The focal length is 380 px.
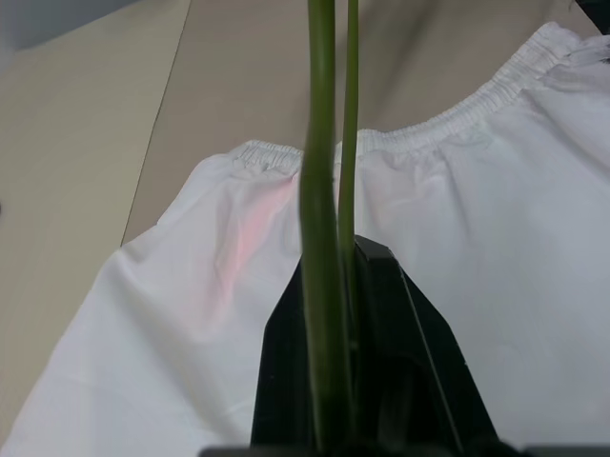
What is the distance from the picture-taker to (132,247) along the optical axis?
0.264 m

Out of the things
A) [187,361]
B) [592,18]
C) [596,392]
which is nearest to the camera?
[596,392]

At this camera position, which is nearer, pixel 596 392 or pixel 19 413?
pixel 596 392

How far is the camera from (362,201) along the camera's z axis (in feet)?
0.710

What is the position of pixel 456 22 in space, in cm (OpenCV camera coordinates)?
(12.7, -17.0, 30.3)

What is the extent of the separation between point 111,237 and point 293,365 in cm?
29.6

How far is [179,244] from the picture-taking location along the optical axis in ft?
0.805

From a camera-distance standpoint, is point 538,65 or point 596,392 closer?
point 596,392

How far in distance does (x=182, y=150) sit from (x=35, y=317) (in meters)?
0.180

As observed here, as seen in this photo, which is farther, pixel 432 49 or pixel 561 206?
pixel 432 49

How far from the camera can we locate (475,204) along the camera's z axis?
0.657ft

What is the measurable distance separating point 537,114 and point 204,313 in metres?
0.221

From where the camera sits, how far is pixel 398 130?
249 mm

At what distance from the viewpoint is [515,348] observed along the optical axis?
0.535 feet

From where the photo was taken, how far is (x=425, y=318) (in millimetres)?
67

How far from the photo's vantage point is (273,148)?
0.266 meters

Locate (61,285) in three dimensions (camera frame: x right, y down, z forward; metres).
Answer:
(-0.195, 0.046, 0.302)

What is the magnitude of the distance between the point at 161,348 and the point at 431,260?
0.514 feet

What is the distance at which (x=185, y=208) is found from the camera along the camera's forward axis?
258 millimetres

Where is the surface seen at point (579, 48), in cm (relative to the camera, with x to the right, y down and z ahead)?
(15.2, -9.9, 20.0)

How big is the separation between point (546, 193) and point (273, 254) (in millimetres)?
149

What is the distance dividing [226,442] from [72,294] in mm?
194

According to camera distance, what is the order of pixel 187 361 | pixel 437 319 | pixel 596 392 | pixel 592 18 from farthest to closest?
pixel 592 18 → pixel 187 361 → pixel 596 392 → pixel 437 319
